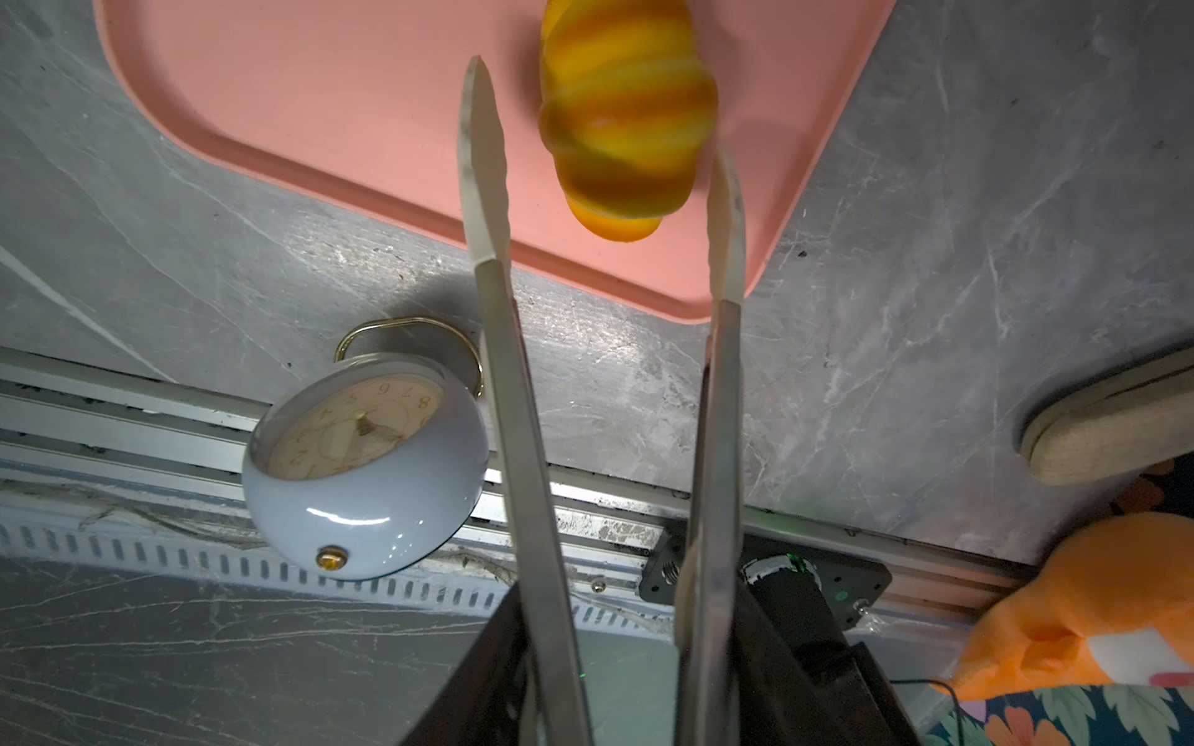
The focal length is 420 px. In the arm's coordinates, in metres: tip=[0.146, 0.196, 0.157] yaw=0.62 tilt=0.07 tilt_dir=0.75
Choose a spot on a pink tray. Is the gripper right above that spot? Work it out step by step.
Pink tray: pixel (304, 91)
Spot straight below the gripper: (600, 330)
Gap right in the picture ≈ -0.115 m
Gap up in the picture ≈ 0.103 m
Picture right, in the arm's axes = (cos(yaw), sin(yaw)) = (cos(0.62), sin(0.62)) = (0.814, 0.581)
Picture up, in the arm's axes = (-sin(yaw), cos(yaw)) = (-0.581, 0.814)
Move = gap right × picture right + gap up × picture up = -0.115 × (0.814, 0.581) + 0.103 × (-0.581, 0.814) = (-0.153, 0.017) m
Goal = tip + move = (0.146, 0.196) + (-0.153, 0.017) = (-0.007, 0.213) m
Distance to move = √((-0.153)² + 0.017²) = 0.154 m
Lined up (within 0.02 m)? 0.154 ≥ 0.02, so no
